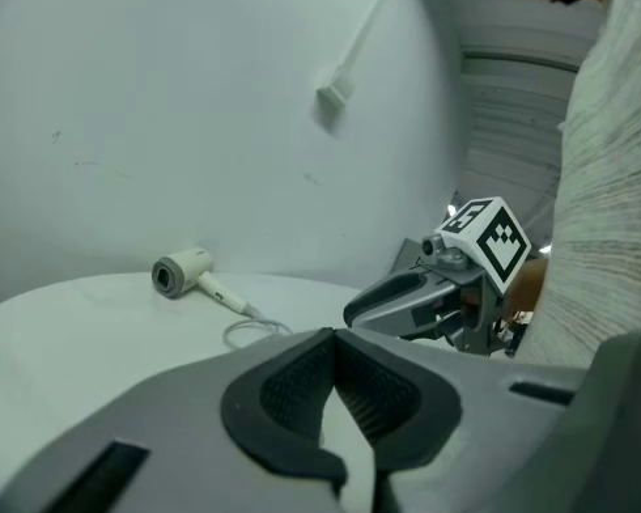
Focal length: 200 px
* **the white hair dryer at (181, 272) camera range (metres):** 0.32
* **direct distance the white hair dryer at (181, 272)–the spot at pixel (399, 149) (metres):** 0.85
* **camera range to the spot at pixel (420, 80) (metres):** 0.60
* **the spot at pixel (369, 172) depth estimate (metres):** 0.66
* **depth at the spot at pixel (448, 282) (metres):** 0.16
